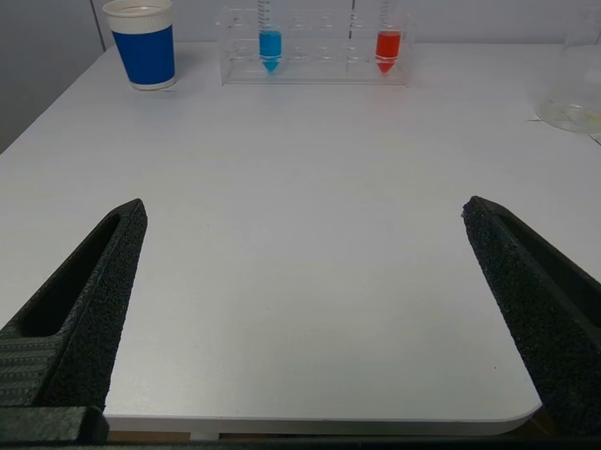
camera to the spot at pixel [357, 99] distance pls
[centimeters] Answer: 48.5 centimeters
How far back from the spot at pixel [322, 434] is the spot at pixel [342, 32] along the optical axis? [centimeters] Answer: 43.3 centimeters
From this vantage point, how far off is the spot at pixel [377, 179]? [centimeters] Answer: 36.4 centimeters
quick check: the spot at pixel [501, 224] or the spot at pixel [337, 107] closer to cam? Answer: The spot at pixel [501, 224]
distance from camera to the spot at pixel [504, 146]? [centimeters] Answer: 41.2 centimeters
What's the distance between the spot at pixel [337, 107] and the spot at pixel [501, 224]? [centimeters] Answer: 38.7 centimeters
